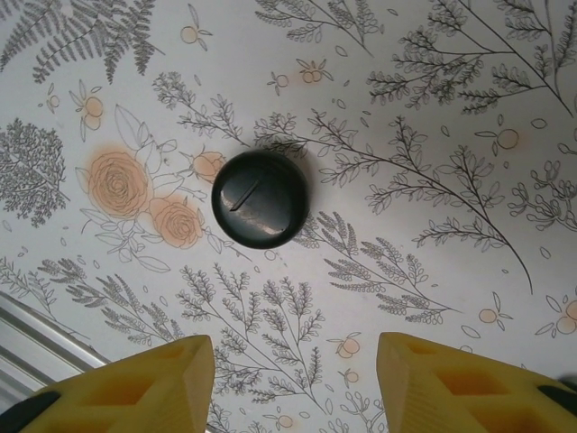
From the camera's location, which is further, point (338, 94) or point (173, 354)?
point (338, 94)

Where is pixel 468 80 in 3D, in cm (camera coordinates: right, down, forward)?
(8.0, -6.1, 15.7)

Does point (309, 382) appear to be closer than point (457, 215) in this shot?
No

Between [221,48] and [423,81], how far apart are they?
0.10 metres

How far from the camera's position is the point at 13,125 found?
20.3cm

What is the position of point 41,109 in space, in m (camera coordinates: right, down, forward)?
(-0.142, -0.060, 0.197)

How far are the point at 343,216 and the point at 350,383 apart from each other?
10.0 cm

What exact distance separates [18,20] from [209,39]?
0.11 m

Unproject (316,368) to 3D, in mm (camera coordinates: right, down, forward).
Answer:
(15, 89, 206)

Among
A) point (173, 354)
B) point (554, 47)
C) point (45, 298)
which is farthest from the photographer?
point (45, 298)

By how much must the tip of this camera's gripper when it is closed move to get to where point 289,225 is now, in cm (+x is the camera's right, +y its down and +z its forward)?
(-0.2, -3.1, 7.5)

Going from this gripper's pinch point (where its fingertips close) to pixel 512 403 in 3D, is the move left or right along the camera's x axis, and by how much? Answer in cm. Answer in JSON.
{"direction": "right", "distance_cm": 3.6}

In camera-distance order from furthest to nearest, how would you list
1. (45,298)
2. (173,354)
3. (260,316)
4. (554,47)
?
(45,298) → (260,316) → (554,47) → (173,354)

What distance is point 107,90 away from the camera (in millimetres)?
188

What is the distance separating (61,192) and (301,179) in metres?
0.15

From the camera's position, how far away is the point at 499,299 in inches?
7.02

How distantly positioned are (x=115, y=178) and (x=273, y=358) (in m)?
0.14

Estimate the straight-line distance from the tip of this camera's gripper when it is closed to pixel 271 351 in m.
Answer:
0.12

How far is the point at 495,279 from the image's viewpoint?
0.18 meters

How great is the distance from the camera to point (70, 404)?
0.06 meters

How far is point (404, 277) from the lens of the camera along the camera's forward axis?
184mm

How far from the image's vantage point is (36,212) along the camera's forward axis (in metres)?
0.21

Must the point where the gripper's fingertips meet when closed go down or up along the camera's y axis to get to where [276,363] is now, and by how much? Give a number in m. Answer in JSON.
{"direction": "down", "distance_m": 0.053}

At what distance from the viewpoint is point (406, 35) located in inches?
6.19

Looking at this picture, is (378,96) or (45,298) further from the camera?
(45,298)

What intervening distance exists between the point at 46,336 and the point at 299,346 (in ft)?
0.57

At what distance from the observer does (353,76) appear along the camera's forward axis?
16.5 cm
